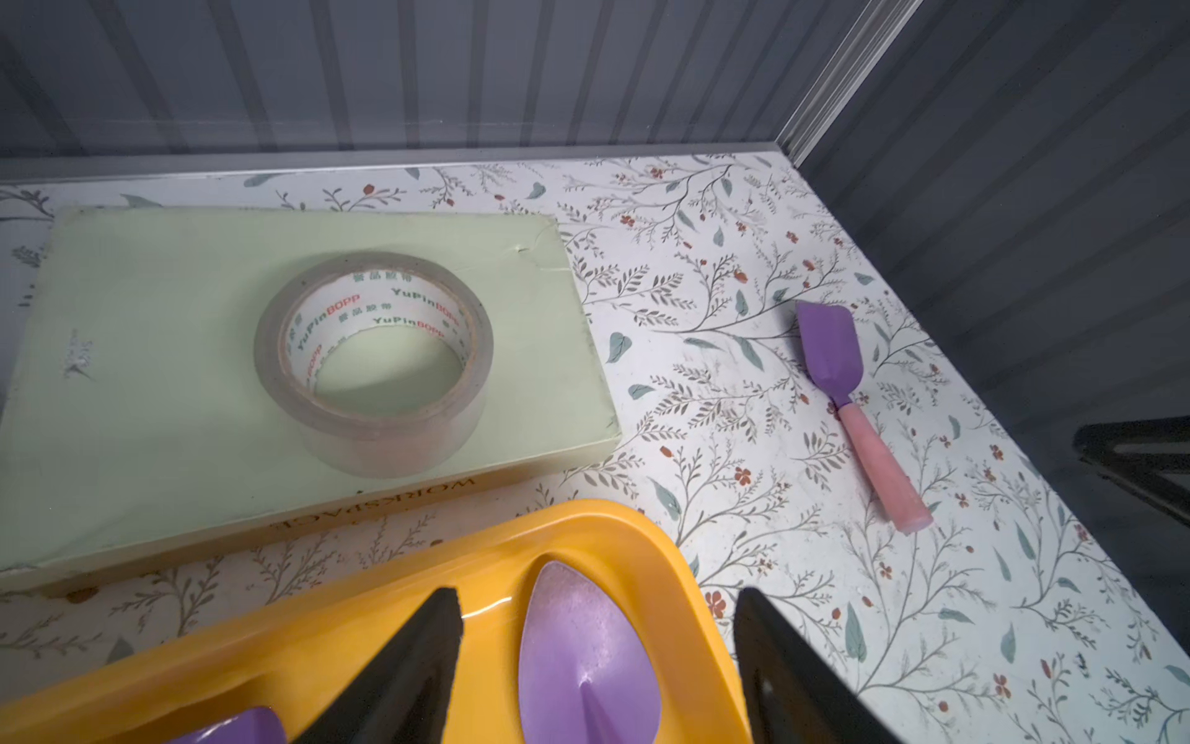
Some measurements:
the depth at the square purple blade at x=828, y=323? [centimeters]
39.6 cm.

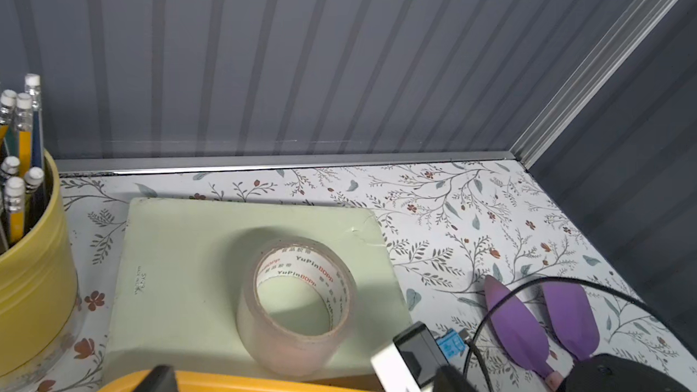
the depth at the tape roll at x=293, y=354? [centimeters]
27.8 cm.

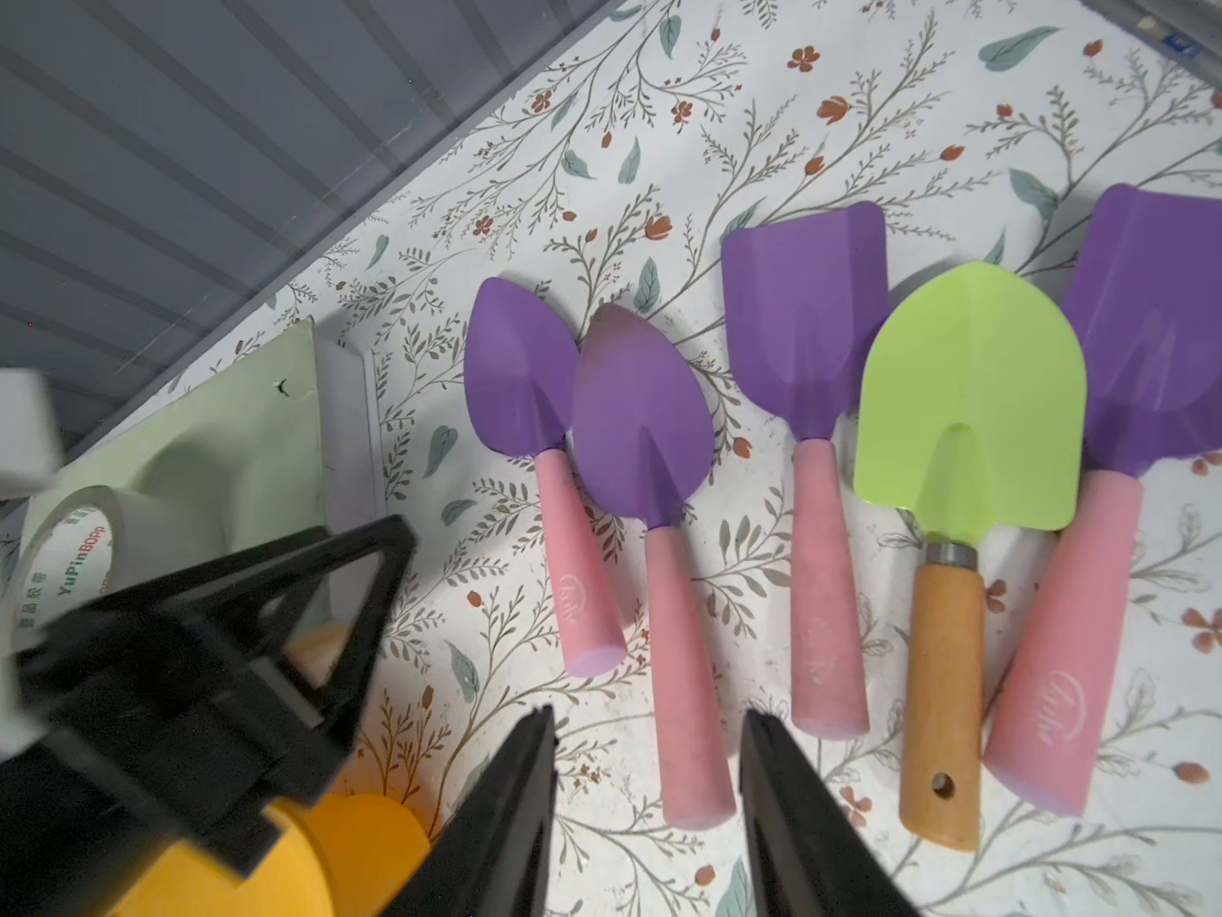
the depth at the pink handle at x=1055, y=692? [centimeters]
15.5 cm.

